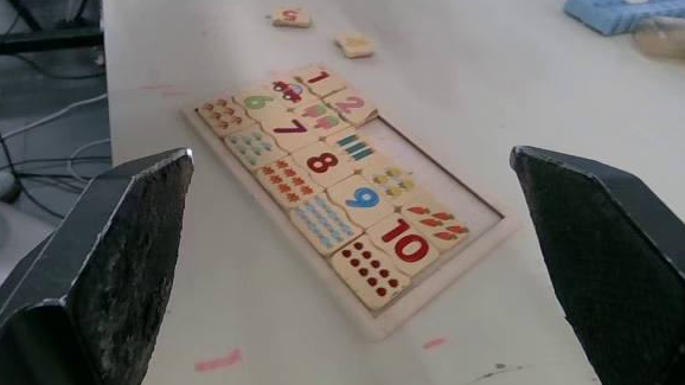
If a report wrongly lists one of the puzzle board at (385, 222) or the tile at (364, 267) as the smaller, which one does it list?
Answer:
the puzzle board
Which would be more likely to stick out past the edges of a small coaster if placed on it, the puzzle board at (385, 222) or the tile at (364, 267)?
Answer:
the puzzle board
